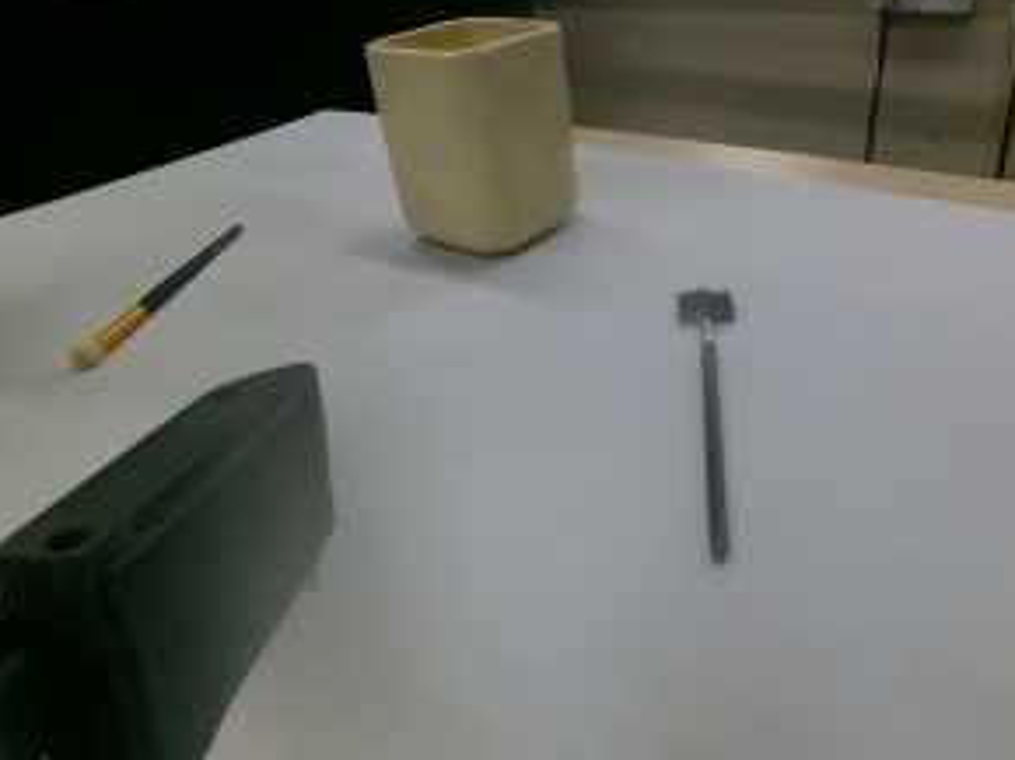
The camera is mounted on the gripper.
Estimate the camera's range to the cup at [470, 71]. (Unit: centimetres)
36
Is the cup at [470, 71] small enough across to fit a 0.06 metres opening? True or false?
false
